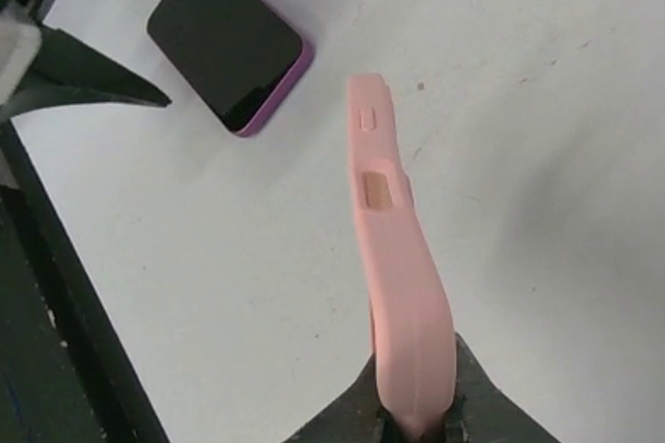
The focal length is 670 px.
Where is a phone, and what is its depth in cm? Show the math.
Position in the image: (236, 51)
Endpoints: (190, 84), (264, 4)
Size in pixels = √((264 - 190)² + (84 - 4)²) = 109 px
Actual size ≈ 7.0 cm
Distance = focal length · actual size / size in pixels = 670 · 7.0 / 109 = 43.0 cm
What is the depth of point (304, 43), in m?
0.383
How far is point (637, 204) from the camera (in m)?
0.282
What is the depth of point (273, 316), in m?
0.367
